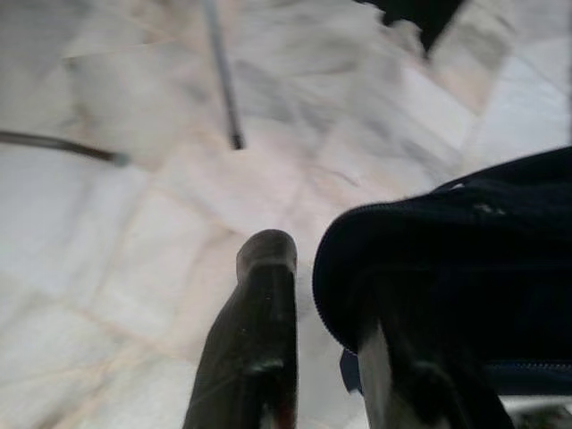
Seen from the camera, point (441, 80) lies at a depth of 87 cm.
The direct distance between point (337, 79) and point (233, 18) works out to 29 cm.
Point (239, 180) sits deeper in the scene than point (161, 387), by 13 cm.
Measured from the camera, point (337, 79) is 84 cm away.
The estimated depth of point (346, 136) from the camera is 81 cm.
